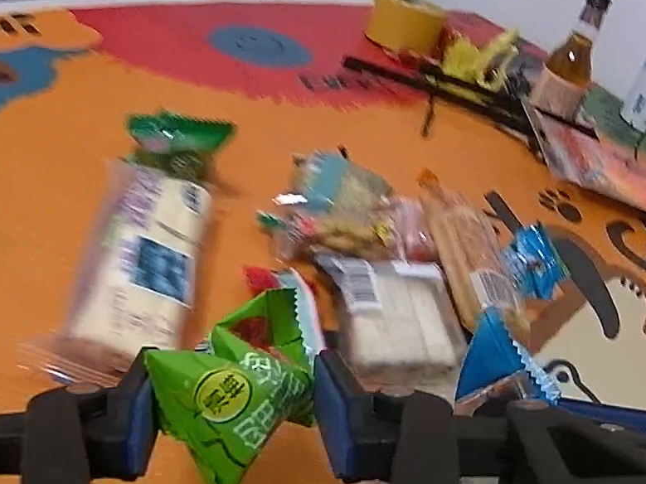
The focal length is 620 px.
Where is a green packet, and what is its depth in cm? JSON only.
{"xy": [222, 398], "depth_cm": 12.9}
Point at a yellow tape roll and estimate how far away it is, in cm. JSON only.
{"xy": [402, 21], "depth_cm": 59.5}
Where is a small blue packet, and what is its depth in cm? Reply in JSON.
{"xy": [494, 357], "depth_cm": 17.5}
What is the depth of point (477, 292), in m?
0.27
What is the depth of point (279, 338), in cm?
15.5
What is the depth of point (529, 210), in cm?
41.7
